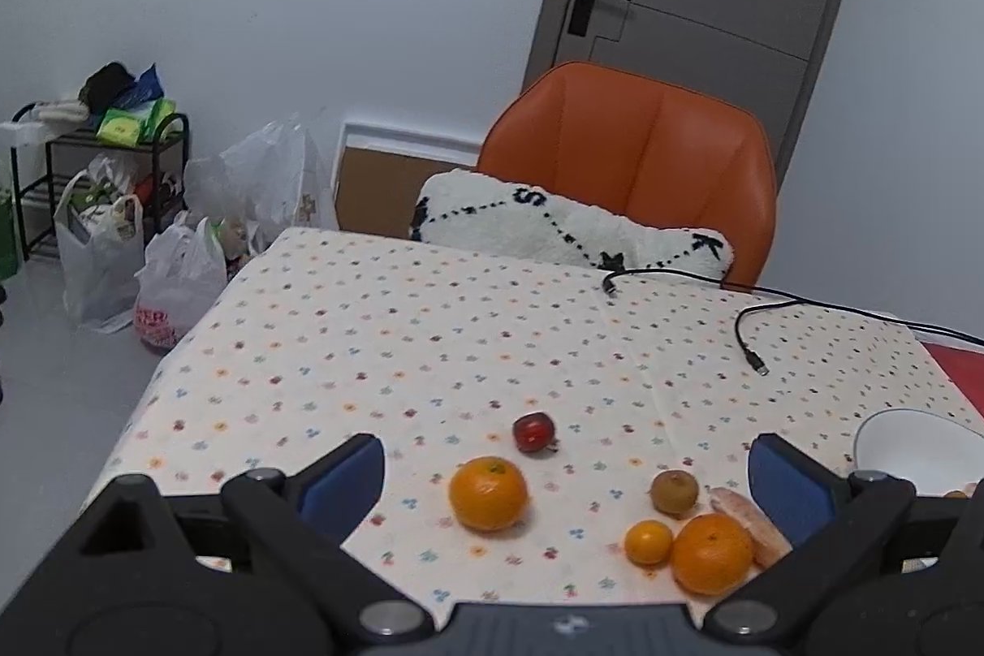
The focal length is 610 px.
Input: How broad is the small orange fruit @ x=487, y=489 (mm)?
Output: Approx. 39 mm
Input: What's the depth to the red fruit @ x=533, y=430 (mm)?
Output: Approx. 347 mm
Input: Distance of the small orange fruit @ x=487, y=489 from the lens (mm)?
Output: Approx. 284 mm
